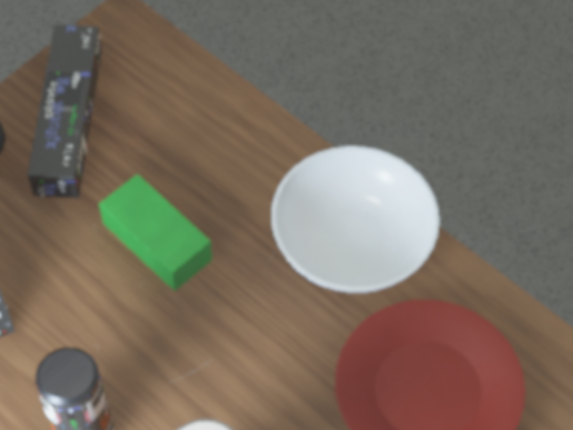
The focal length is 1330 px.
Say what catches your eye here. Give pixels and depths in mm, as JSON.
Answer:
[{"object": "can", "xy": [75, 402], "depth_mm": 1089}, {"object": "box", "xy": [65, 113], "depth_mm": 1347}, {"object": "block", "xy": [157, 233], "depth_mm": 1277}]

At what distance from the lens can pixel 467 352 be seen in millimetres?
1254

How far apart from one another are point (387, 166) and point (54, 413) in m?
0.426

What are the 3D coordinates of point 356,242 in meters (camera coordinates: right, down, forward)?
(0.070, 0.027, 1.316)

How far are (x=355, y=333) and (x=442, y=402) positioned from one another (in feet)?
0.341

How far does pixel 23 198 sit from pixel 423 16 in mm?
1406

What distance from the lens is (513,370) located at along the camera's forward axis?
123.4 cm

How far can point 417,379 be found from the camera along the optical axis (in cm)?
124.1

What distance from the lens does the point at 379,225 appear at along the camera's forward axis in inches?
52.22

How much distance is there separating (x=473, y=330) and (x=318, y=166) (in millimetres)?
226

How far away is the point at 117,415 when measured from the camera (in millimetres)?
1223

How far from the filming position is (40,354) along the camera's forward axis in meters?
1.253

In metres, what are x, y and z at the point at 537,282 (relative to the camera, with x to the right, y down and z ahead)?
(0.436, 0.117, 2.291)

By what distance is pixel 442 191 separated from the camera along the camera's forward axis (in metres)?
2.384

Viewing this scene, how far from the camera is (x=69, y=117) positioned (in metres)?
1.345
